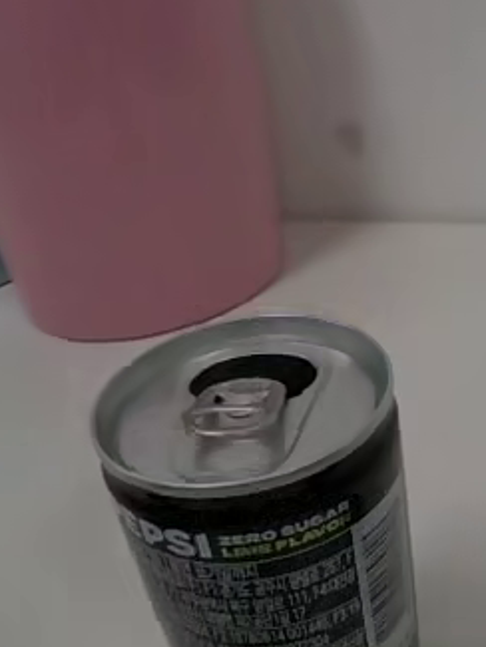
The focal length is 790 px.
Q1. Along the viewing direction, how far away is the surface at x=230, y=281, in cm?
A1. Approx. 39.5 cm

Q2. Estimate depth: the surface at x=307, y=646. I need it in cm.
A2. Approx. 12.9 cm

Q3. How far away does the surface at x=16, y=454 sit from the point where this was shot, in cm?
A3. Approx. 31.8 cm

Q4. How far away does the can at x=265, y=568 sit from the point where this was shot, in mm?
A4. Approx. 120 mm

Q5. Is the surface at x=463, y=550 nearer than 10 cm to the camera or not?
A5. No

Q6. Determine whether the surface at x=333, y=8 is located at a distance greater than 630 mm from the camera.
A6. No

